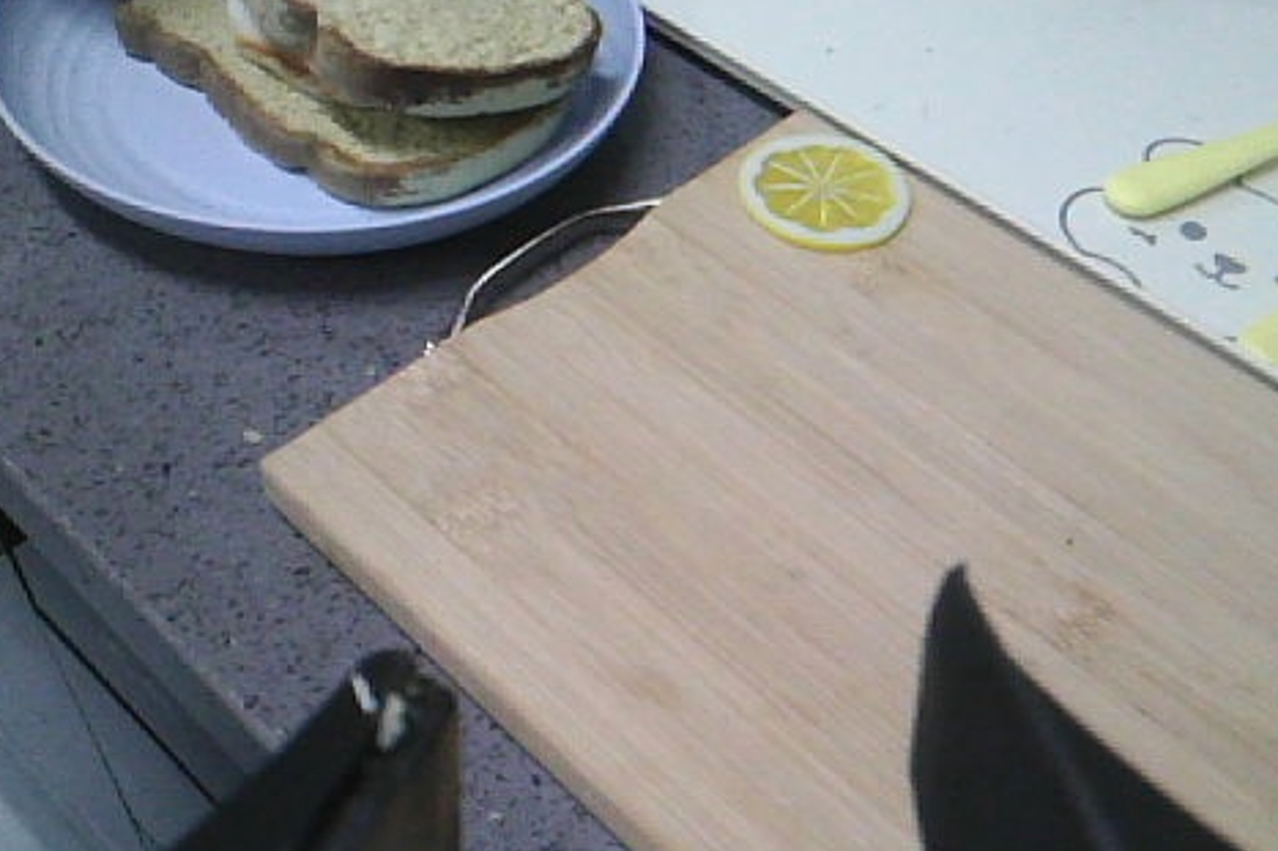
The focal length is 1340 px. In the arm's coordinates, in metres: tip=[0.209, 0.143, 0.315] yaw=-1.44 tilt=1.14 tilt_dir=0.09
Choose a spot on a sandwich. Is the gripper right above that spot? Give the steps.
Sandwich: pixel (373, 15)
Going straight down, the gripper lands: below the image
Offset right in the image ≈ -0.082 m
Offset up in the image ≈ 0.323 m
Image right, in the arm's axes = (cos(yaw), sin(yaw)) = (cos(-1.44), sin(-1.44)) = (0.130, -0.991)
Image up, in the arm's axes = (-sin(yaw), cos(yaw)) = (0.991, 0.130)
Move = offset right × image right + offset up × image up = -0.082 × (0.130, -0.991) + 0.323 × (0.991, 0.130) = (0.309, 0.123) m
Goal = tip + move = (0.209, 0.143) + (0.309, 0.123) = (0.518, 0.266) m
Length of the move = √(0.309² + 0.123²) = 0.333 m
Lined up (within 0.02 m)? 0.333 ≥ 0.02, so no
